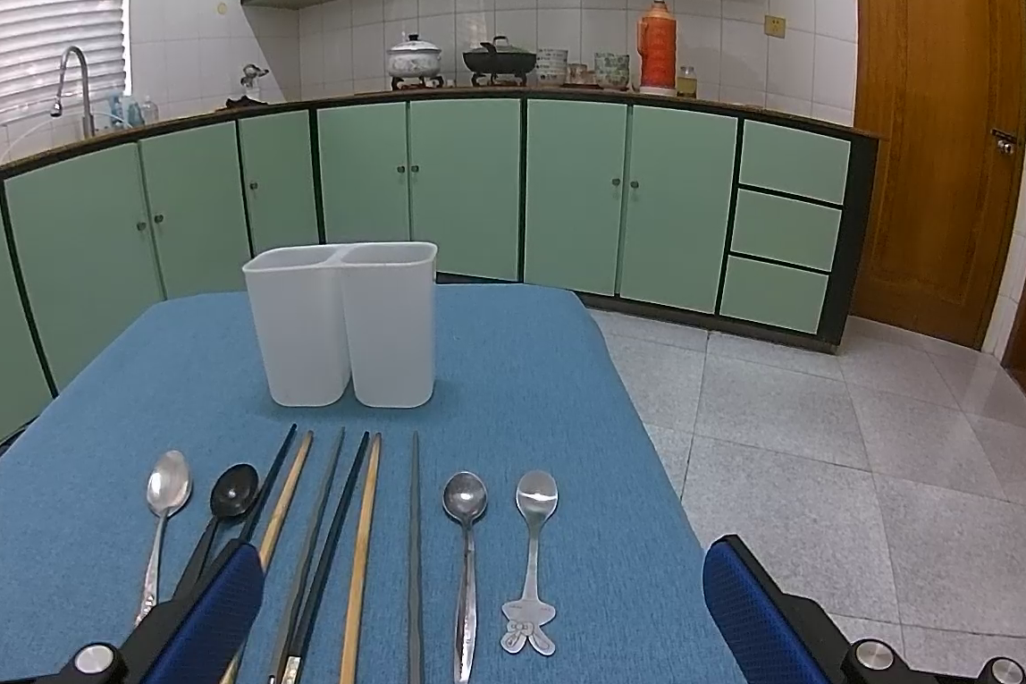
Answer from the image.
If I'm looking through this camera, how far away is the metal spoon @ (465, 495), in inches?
13.6 inches
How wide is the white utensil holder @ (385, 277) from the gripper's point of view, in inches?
2.7 inches
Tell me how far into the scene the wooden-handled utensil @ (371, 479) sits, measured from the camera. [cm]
36.2 centimetres
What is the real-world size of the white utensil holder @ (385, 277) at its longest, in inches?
5.3 inches
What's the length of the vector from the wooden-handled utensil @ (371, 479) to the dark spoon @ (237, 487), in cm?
9.2 centimetres
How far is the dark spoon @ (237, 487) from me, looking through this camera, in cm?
33.5 centimetres
